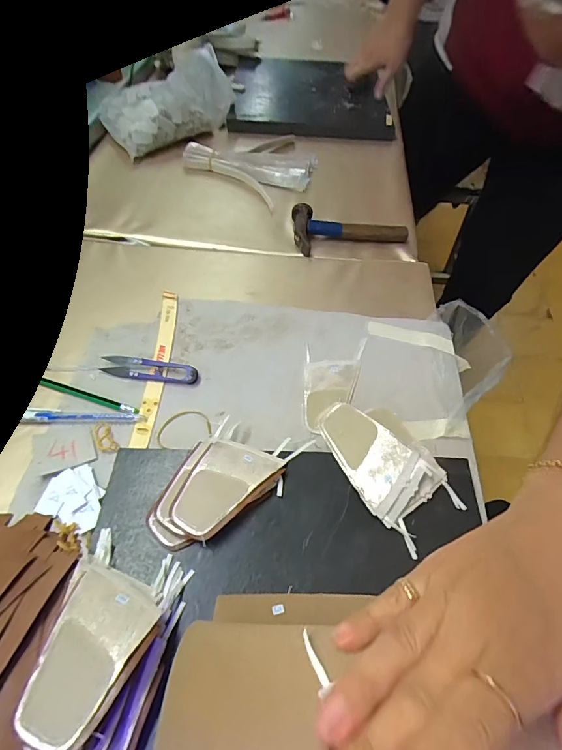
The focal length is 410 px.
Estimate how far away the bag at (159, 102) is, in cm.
68.2
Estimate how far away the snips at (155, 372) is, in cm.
42.2
